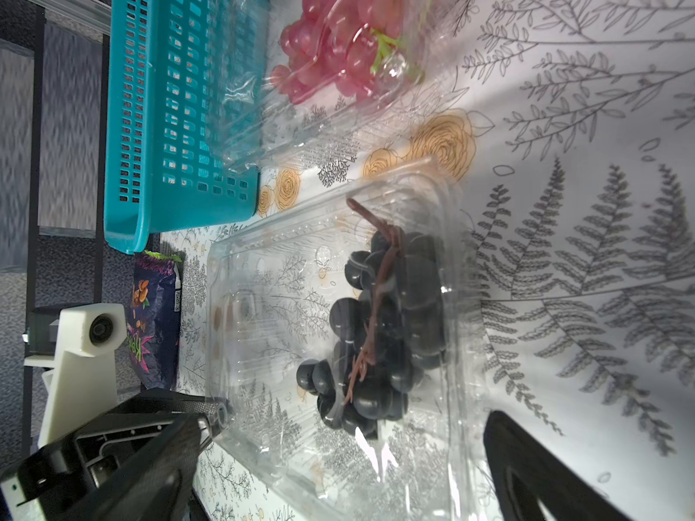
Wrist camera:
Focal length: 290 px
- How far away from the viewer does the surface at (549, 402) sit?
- 12 centimeters
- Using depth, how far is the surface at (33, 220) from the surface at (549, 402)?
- 76 centimeters
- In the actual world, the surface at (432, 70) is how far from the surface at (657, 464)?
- 18 centimeters
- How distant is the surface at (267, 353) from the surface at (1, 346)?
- 56 centimeters
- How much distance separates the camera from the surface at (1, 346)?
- 48 centimeters
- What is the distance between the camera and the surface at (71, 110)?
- 54 centimeters
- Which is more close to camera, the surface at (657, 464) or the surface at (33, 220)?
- the surface at (657, 464)
